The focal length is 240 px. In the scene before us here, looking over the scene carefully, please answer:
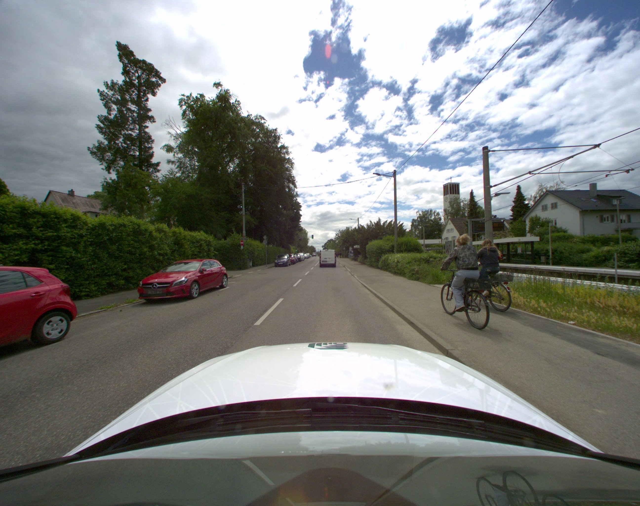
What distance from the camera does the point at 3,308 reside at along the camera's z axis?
148 inches

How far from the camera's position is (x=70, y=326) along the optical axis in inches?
186

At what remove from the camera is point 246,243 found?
2582 centimetres

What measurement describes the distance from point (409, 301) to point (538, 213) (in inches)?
1995

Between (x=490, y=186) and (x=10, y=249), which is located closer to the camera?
(x=10, y=249)

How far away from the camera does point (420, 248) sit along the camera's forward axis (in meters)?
21.4

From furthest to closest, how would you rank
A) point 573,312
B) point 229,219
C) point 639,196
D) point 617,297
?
1. point 639,196
2. point 229,219
3. point 617,297
4. point 573,312

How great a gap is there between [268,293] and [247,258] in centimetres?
1780

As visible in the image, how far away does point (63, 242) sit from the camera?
318 inches

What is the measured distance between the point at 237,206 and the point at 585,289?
4219 cm

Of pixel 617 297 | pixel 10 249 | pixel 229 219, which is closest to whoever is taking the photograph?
pixel 617 297

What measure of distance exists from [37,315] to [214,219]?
29.4m

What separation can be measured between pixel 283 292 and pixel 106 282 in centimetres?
707

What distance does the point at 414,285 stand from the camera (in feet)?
35.0

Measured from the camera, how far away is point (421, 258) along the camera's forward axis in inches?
586

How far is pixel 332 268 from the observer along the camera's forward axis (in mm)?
24737

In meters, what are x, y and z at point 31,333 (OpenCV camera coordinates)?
(-5.06, 1.39, 4.14)

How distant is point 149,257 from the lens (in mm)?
11910

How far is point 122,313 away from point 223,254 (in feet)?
58.9

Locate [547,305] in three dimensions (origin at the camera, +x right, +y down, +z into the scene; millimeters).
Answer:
(5636, 1335, 6051)

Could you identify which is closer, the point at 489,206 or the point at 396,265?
the point at 489,206

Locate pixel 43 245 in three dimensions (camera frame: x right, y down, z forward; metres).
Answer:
(-8.71, -0.20, 7.42)

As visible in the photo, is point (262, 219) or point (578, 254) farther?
point (262, 219)
